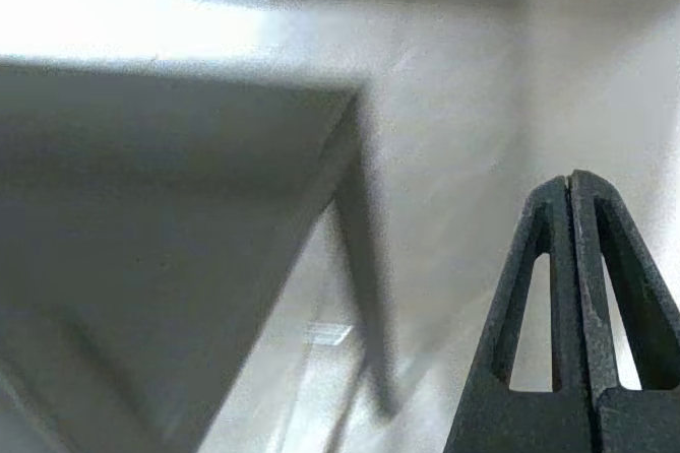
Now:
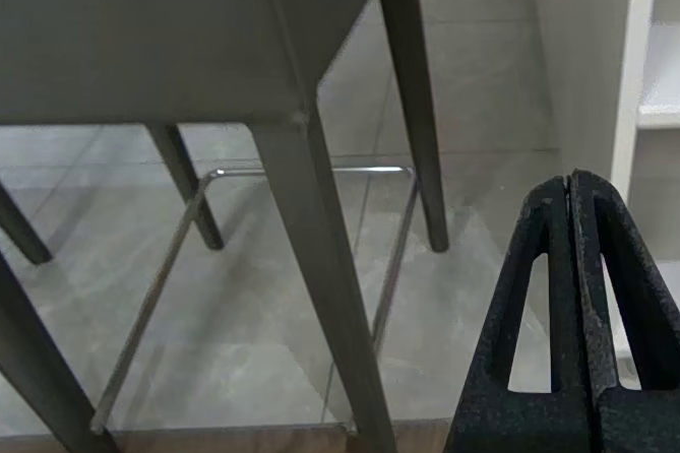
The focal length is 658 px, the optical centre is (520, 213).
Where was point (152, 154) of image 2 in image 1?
hidden
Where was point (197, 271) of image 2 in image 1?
hidden
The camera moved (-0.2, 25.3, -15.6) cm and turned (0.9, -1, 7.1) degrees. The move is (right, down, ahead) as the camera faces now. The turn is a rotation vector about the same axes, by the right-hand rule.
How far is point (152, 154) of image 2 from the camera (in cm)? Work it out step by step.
Same point in image 1: hidden, so can't triangulate
Estimated depth ≈ 135.6 cm
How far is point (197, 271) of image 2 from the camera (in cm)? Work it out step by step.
Same point in image 1: hidden, so can't triangulate
Estimated depth ≈ 109.3 cm
